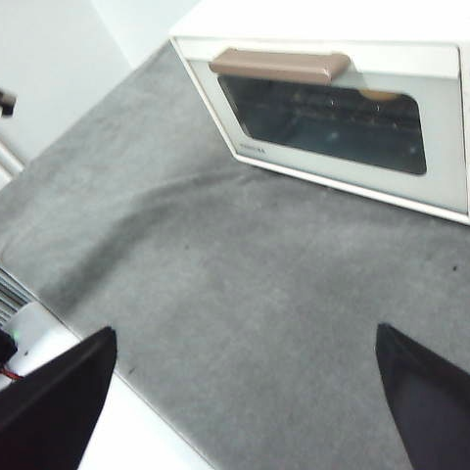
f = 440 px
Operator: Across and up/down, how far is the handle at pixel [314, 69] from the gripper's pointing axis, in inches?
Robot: Move the gripper 2.0 inches right and 2.6 inches up.
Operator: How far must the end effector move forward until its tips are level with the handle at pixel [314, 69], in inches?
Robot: 9.9 inches in the pointing direction.
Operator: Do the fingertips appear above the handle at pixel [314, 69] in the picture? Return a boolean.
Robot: False.
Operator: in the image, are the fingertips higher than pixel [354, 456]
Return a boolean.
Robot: True.
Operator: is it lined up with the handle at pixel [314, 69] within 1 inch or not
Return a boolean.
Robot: False
